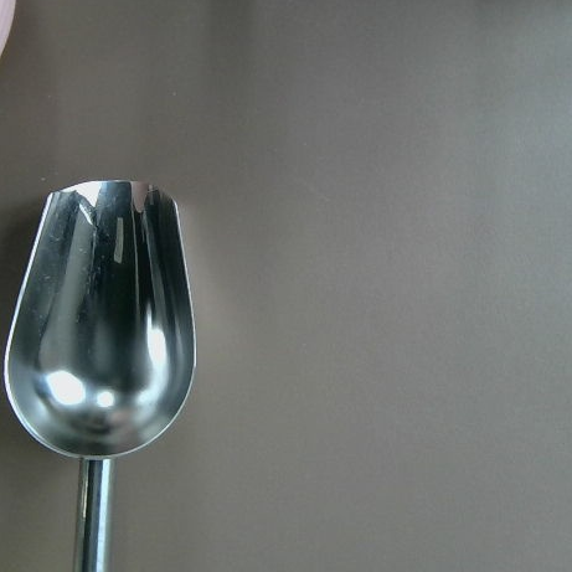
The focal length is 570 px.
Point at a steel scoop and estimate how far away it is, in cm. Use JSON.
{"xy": [101, 348], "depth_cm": 31.3}
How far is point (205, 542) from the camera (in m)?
0.34
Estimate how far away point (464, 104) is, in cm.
32.2
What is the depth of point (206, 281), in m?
0.33
